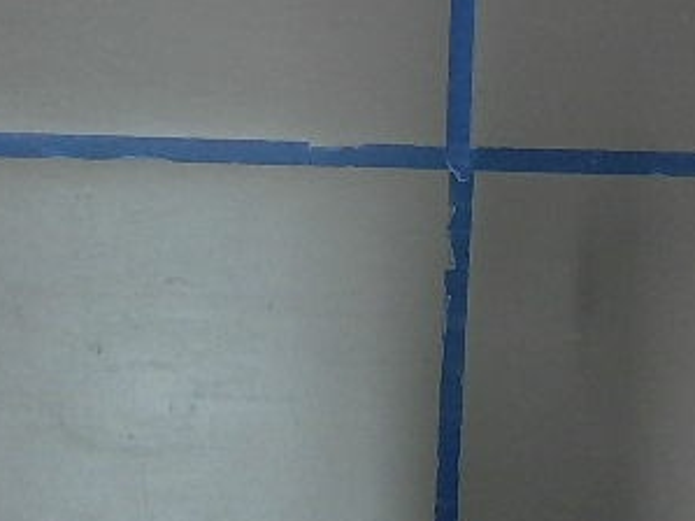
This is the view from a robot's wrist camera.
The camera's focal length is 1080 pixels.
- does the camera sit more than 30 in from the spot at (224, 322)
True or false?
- False
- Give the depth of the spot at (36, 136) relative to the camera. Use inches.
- Close to 17.8 in.
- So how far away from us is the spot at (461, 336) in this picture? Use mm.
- About 458 mm.
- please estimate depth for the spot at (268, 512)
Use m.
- Around 0.468 m.
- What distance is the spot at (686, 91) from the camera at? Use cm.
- About 44.6 cm.
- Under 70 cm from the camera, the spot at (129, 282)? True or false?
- True
